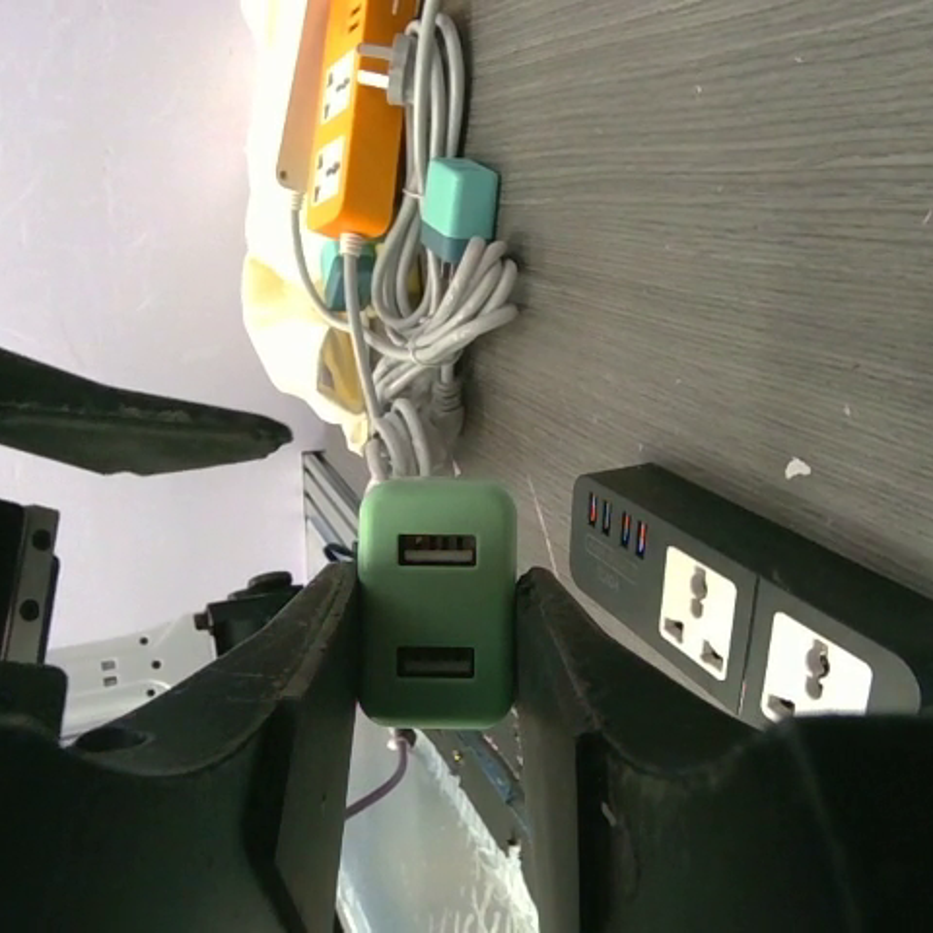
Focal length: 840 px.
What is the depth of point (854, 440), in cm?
23.9
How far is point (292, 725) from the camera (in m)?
0.081
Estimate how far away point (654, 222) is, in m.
0.311
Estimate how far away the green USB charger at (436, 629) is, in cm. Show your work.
Real size ≈ 3.9 cm
Edges: (436, 479), (436, 725)
Size in the image = 725 - 479 = 246 px
Depth = focal length × real size / size in the image = 840 × 3.9 / 246 = 13.3 cm
